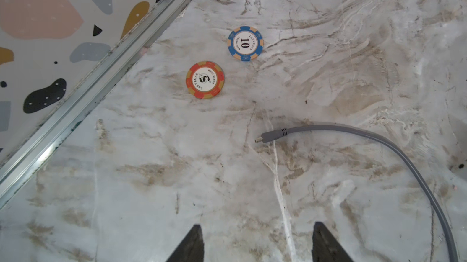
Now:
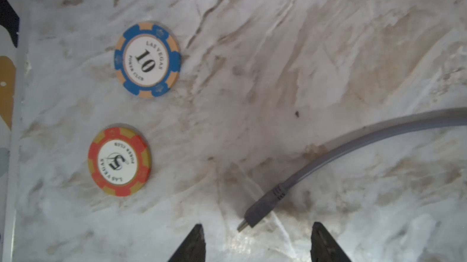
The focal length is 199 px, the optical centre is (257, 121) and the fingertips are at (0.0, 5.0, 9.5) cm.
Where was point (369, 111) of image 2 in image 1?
[339, 116]
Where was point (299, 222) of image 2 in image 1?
[286, 156]
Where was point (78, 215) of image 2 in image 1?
[162, 96]
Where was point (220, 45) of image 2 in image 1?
[282, 55]
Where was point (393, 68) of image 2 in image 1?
[356, 103]
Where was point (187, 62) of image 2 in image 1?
[264, 54]
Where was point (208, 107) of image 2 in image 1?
[264, 78]
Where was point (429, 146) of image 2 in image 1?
[361, 146]
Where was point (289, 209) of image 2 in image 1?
[283, 146]
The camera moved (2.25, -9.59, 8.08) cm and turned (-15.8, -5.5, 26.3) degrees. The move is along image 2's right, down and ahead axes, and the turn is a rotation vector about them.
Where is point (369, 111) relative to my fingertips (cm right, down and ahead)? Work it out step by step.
Same point in image 1: (339, 116)
Lens distortion: small
With the camera's turn undone = (339, 116) rotated by (15.8, 5.5, -26.3) degrees = (343, 14)
Disparity in y = 14 - 111 = -97 px
Pixels from centre = 14 - 121 = -107 px
Depth = (focal length · move down - pixels from centre · move ahead) / disparity = (199 · (-9.59) - (-107) · 8.08) / (-97) = (-1908.41 - (-864.56)) / (-97) = -1043.85 / (-97) = 10.8 cm
Right of the camera = (x - centre x) · depth / focal length = (369 - 257) · 10.8 / 199 = 6.1 cm
Down from the camera = (y - centre y) · depth / focal length = (111 - 121) · 10.8 / 199 = -0.5 cm
From the fingertips = (right, down, depth) - fingertips = (6.1, -0.5, 10.8) - (0.0, 5.0, 9.5) = (6.1, -5.5, 1.3) cm
Between the fingers? no
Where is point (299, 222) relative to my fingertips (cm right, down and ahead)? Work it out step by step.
Same point in image 1: (286, 156)
Lens distortion: small
With the camera's turn undone = (286, 156) rotated by (15.8, 5.5, -26.3) degrees = (306, 81)
Disparity in y = 81 - 222 = -141 px
Pixels from centre = 81 - 121 = -40 px
Depth = (focal length · move down - pixels from centre · move ahead) / disparity = (199 · (-9.59) - (-40) · 8.08) / (-141) = (-1908.41 - (-323.2)) / (-141) = -1585.21 / (-141) = 11.2 cm
Right of the camera ≈ 2.4 cm
Down from the camera ≈ 5.4 cm
From the fingertips = (right, down, depth) - fingertips = (2.4, 5.4, 11.2) - (0.0, 5.0, 9.5) = (2.4, 0.4, 1.7) cm
Between the fingers? maybe
